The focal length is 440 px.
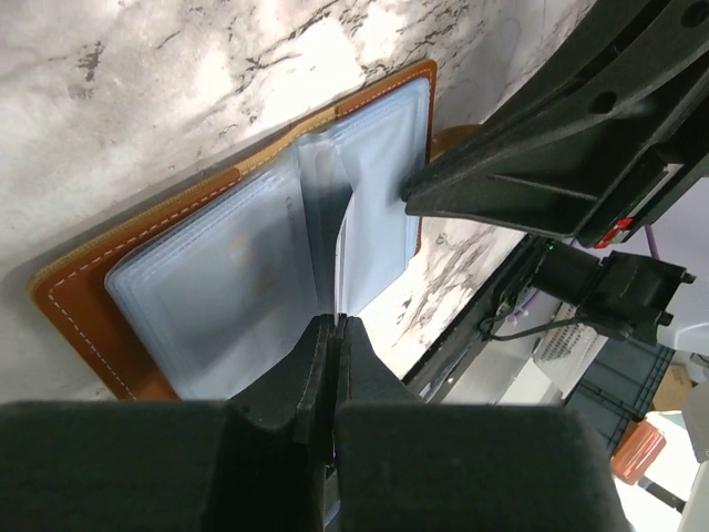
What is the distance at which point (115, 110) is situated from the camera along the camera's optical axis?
9.5cm

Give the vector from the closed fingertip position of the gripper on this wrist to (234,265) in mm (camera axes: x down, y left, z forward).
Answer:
(-21, 29, -22)

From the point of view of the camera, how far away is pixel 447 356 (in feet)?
1.397

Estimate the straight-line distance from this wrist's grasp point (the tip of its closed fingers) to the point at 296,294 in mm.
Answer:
20

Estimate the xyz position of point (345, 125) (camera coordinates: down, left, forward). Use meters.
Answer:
(-0.048, 0.004, 0.144)

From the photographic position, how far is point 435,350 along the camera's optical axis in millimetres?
394

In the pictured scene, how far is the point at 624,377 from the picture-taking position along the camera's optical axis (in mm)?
2453

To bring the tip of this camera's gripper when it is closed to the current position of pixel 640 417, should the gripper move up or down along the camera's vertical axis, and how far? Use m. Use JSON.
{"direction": "down", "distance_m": 0.766}

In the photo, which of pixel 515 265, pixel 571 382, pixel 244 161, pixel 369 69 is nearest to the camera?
pixel 244 161

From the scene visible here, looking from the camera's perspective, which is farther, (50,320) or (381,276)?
(381,276)

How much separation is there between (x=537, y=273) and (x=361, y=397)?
465 millimetres

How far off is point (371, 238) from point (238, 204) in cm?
7.5

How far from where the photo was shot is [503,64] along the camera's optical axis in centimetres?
23.1

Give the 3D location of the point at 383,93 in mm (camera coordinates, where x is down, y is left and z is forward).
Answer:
(-65, -9, 158)

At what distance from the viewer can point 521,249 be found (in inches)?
18.50

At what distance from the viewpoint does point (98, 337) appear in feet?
0.354

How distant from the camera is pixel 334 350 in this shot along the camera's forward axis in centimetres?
10.8

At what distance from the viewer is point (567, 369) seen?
1.010m

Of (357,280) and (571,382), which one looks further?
(571,382)

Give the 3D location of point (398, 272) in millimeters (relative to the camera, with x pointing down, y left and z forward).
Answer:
(0, -20, 219)

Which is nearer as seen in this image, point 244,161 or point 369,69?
point 244,161

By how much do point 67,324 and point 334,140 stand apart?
0.091m

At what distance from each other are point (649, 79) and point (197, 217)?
151 millimetres

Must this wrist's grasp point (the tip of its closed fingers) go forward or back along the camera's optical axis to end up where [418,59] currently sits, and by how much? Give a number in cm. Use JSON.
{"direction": "forward", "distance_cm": 2.2}

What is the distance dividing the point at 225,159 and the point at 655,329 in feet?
1.443

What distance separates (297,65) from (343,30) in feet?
0.069

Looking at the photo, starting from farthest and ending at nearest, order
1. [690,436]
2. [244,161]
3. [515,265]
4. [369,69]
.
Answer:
[690,436] > [515,265] > [369,69] > [244,161]
